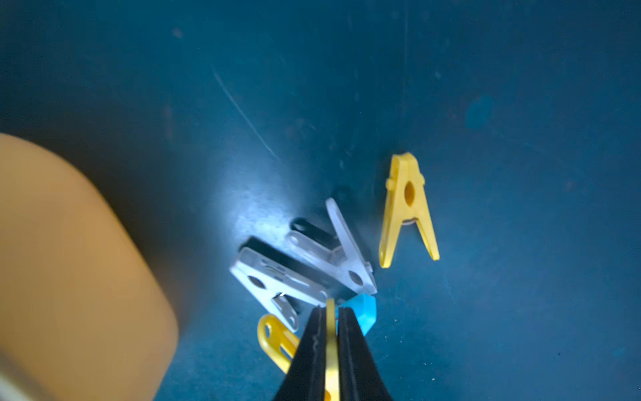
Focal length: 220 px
<question>Please identify which of the surface at x=479, y=319 and the surface at x=234, y=92 is nearest the camera.</question>
<answer>The surface at x=234, y=92.</answer>
<question>How far from the camera would you say the surface at x=298, y=42 is, in cm?</question>
<answer>9.2 cm.</answer>
<question>what is distance of the surface at x=457, y=104 to the camera
(Unit: cm)</question>
<answer>10.2 cm.</answer>
<question>Let me know the depth of the surface at x=383, y=77. (Unit: cm)</question>
<answer>9.8 cm.</answer>
<question>I'd like the distance from the camera to the surface at x=438, y=56. (Unit: cm)</question>
<answer>9.5 cm.</answer>
